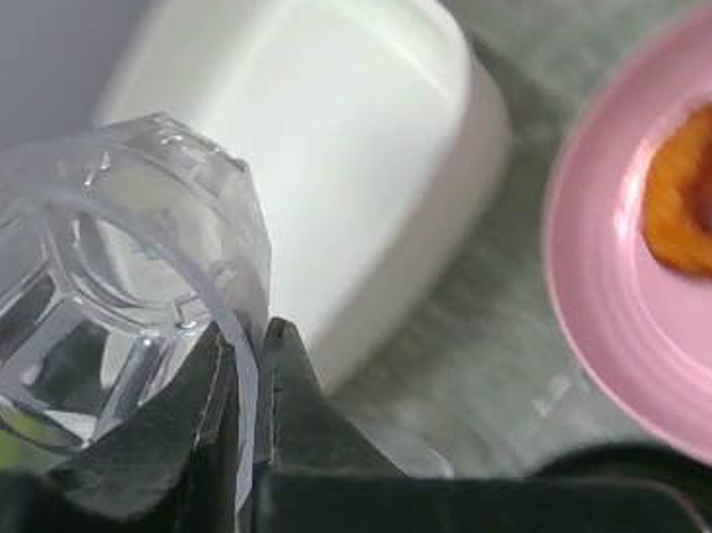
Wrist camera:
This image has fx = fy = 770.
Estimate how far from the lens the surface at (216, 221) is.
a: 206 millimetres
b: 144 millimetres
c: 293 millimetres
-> b: 144 millimetres
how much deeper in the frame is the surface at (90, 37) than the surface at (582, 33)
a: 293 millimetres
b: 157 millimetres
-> a: 293 millimetres
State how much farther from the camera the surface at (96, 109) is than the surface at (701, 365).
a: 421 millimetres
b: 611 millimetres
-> a: 421 millimetres
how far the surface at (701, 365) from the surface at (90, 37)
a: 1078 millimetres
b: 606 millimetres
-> b: 606 millimetres
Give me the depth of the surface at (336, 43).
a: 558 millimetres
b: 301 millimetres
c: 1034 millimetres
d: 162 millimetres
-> a: 558 millimetres
